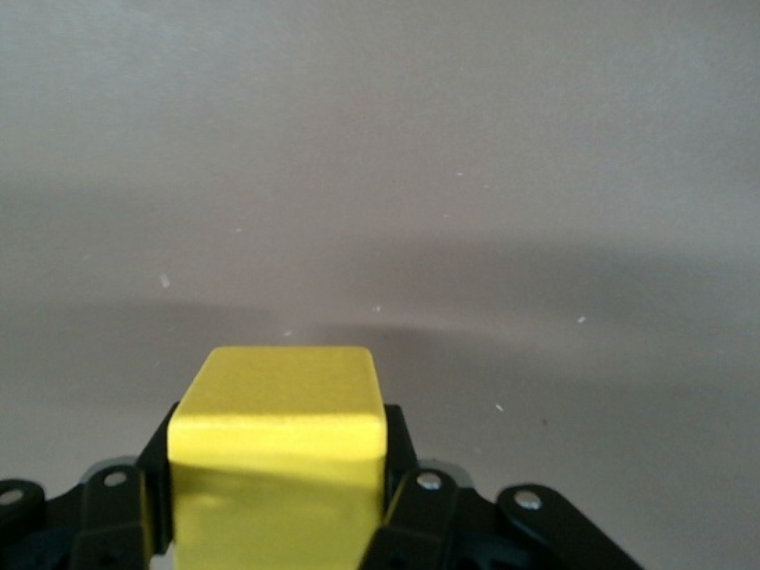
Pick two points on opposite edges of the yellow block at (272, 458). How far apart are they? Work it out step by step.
Physical size ≈ 4.9 cm
Opposite edges: (170, 458), (384, 458)
Size in pixels = 384 - 170 = 214 px
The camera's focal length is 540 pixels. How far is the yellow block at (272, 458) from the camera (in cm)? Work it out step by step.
Depth = focal length · physical size / size in pixels = 540 · 4.9 / 214 = 12.4 cm
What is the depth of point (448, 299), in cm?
24.3
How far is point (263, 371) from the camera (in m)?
0.151
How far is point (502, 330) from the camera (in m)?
0.244
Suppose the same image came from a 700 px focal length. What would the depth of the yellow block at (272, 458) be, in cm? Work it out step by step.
Depth = focal length · physical size / size in pixels = 700 · 4.9 / 214 = 16.0 cm
